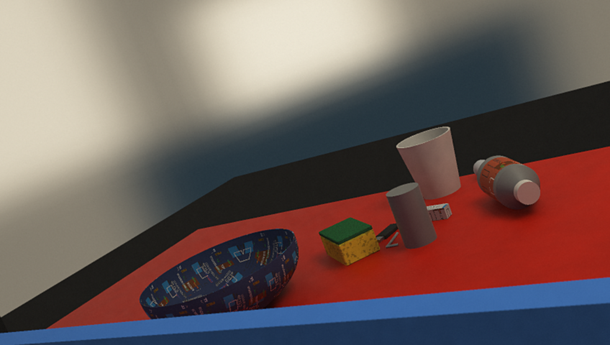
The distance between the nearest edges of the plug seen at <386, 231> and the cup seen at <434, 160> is 4 in.
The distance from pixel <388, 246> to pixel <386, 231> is 2 in.
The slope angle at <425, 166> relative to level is 82 deg.
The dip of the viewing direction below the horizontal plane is 10 deg.
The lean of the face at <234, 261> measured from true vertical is 33 deg.
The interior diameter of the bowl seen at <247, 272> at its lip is 9 in.
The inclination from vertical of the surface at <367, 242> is 0 deg.
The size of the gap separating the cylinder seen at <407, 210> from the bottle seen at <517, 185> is 4 in.
